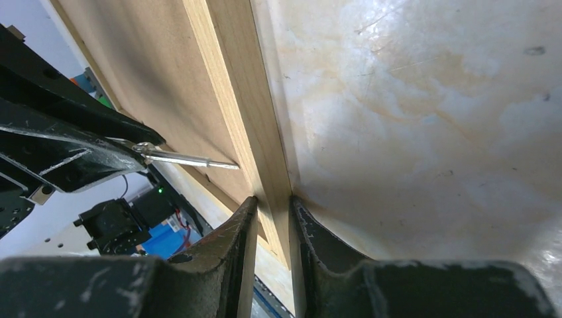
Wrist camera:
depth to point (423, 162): 7 centimeters.
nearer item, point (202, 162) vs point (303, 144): Point (303, 144).
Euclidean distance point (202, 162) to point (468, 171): 15 centimeters.
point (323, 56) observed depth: 8 centimeters.
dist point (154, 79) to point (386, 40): 18 centimeters.
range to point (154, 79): 20 centimeters.
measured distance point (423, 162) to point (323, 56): 4 centimeters.
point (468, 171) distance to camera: 7 centimeters.
